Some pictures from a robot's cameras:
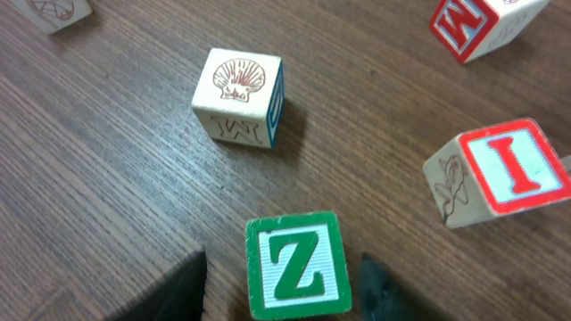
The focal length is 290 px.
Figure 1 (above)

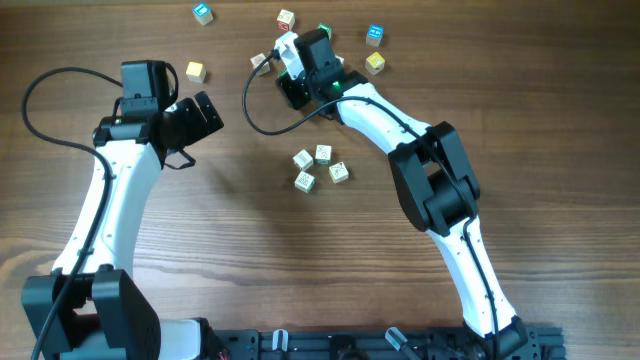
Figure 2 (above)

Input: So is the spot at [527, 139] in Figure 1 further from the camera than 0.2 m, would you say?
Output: no
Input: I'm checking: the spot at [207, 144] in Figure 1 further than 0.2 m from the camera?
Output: no
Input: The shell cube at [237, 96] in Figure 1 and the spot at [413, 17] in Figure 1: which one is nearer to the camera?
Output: shell cube at [237, 96] in Figure 1
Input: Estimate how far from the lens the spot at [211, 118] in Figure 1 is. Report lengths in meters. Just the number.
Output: 0.119
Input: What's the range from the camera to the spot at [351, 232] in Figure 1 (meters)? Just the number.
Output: 0.122
